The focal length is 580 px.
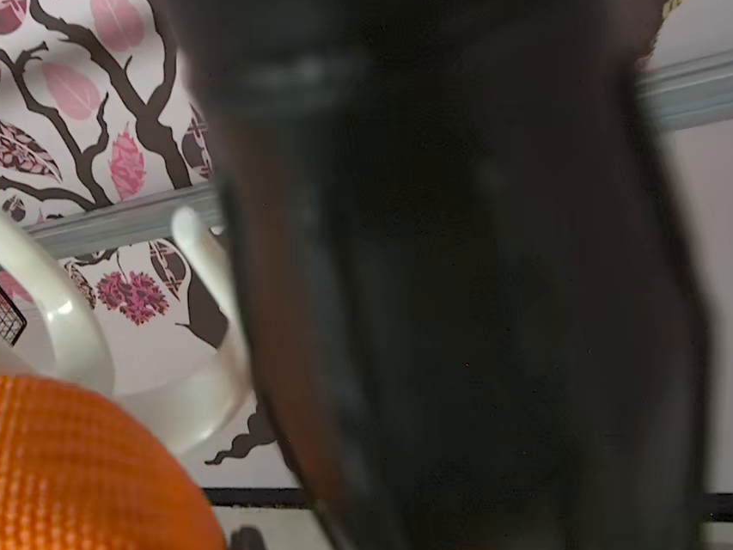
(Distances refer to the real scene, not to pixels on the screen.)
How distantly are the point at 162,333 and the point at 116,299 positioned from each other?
0.221ft

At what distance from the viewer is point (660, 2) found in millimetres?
430

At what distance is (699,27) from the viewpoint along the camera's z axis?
0.44m

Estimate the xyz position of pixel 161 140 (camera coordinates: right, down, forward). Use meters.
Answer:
(-0.188, -0.115, 0.493)

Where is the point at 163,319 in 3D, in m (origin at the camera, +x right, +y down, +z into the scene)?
(-0.239, 0.048, 0.641)

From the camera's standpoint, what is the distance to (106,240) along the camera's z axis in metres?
0.54

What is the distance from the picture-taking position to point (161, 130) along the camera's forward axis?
1.598 feet

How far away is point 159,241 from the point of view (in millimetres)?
573

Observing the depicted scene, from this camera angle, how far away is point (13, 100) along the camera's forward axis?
1.532 ft

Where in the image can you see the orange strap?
(14, 485)

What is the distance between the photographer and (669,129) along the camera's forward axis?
0.48m

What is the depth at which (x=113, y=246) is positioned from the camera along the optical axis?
1.805ft
